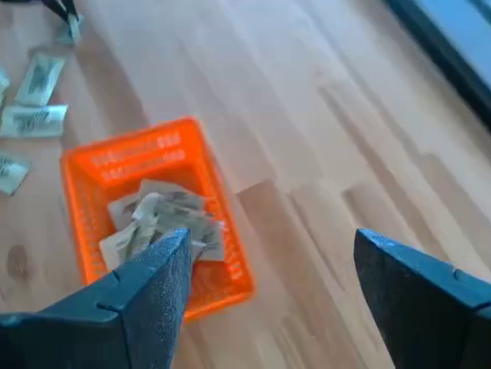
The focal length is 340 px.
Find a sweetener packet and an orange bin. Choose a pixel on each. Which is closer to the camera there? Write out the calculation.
Sweetener packet: pixel (46, 66), depth ≈ 35.7 cm
Orange bin: pixel (161, 152), depth ≈ 30.3 cm
Compare the depths: 30.3 < 35.7
Closer to the camera: orange bin
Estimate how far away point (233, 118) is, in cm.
34.9
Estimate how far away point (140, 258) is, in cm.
8.2
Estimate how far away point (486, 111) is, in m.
0.360
